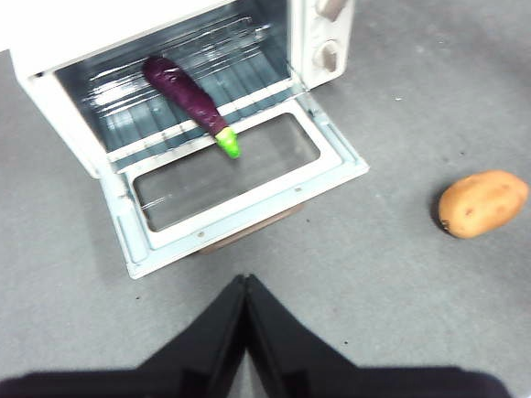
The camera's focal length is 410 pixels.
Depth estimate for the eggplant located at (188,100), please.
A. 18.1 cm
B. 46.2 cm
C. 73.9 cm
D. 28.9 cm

B. 46.2 cm

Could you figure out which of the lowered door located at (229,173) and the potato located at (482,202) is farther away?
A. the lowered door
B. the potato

A. the lowered door

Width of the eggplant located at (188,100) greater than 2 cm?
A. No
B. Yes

B. Yes

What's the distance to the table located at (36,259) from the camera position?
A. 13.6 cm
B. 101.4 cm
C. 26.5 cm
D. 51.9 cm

D. 51.9 cm

